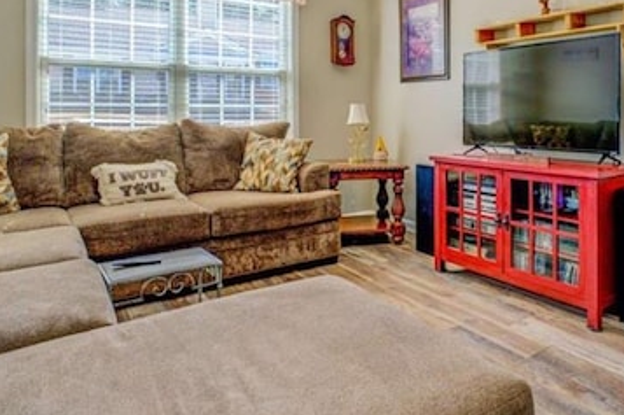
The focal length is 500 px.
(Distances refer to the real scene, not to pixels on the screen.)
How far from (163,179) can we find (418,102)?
2089mm

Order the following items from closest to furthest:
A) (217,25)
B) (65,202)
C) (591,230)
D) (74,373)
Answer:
(74,373) < (591,230) < (65,202) < (217,25)

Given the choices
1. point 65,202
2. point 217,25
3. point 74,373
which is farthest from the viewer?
point 217,25

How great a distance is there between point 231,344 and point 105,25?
3.19m

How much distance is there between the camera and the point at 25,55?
3559 millimetres

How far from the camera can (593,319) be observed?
2.30 meters

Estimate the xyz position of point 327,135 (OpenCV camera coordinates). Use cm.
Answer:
(16, -67, 464)

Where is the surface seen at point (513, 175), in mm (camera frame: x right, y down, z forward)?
(1132, -175, 2679)

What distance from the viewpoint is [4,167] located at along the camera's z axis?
3221 mm

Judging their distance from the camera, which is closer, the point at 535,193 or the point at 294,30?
the point at 535,193

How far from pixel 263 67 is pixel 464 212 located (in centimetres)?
220

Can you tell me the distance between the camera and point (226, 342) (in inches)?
51.7

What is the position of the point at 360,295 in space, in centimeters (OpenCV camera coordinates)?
(16, 26, 158)

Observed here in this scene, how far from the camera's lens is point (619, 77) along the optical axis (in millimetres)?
2331

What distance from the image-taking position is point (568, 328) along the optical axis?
2353 mm

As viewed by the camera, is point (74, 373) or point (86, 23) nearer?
point (74, 373)

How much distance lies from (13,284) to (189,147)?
1.98 metres

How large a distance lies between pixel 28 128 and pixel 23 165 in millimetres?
333

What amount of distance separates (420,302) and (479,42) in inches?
72.8

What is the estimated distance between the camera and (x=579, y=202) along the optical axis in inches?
91.4

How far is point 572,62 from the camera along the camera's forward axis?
2543 mm

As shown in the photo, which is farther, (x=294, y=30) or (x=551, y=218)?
(x=294, y=30)

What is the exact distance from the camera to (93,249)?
9.48 feet
